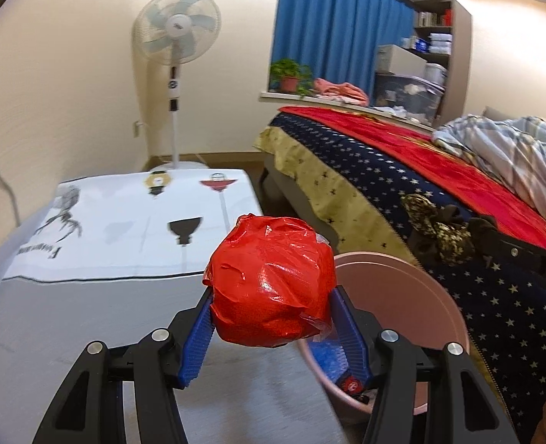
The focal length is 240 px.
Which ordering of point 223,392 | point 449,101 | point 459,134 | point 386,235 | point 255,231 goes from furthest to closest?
point 449,101, point 459,134, point 386,235, point 223,392, point 255,231

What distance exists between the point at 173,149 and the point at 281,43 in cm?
145.9

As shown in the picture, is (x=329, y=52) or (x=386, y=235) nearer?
(x=386, y=235)

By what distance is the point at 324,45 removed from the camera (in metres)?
1.787

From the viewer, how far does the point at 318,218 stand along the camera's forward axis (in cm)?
67.0

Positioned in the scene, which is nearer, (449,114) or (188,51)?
(188,51)

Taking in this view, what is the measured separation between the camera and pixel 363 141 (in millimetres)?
500

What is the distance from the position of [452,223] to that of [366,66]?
8.426 feet

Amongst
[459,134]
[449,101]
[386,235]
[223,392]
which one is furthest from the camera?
[449,101]

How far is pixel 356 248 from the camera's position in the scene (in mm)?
473

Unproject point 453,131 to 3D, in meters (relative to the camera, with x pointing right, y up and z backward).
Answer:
(0.813, 0.420, -0.781)

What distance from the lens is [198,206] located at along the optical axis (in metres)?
0.403

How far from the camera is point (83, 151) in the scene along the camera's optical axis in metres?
0.526

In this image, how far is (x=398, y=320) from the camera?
0.342m

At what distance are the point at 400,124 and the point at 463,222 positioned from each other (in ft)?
6.817

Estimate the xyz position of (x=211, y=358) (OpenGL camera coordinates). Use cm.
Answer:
(-5.7, -12.4, -18.6)

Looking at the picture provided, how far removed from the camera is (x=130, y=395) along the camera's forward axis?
136 millimetres

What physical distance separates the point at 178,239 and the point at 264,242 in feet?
0.818

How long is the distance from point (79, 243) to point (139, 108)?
43.99 inches

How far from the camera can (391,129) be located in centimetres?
84.4

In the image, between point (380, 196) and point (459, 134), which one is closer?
point (380, 196)

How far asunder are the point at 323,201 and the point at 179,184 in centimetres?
35.8

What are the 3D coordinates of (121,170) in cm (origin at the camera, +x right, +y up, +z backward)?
(-68.6, 24.0, -89.7)
